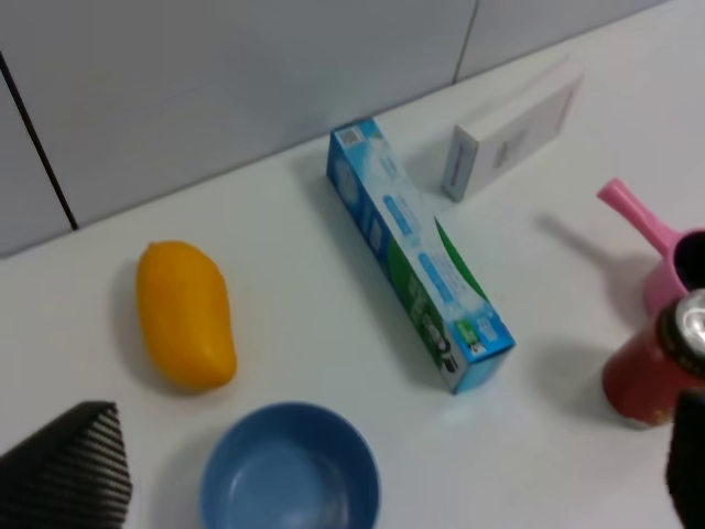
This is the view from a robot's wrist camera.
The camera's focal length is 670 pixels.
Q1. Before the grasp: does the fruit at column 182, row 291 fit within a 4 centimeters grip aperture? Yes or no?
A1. No

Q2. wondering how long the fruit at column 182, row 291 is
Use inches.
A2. 4.1 inches

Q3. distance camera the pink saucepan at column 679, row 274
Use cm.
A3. 59.0 centimeters

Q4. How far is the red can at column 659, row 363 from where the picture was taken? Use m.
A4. 0.468 meters

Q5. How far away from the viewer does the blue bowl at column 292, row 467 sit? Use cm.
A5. 45.4 centimeters

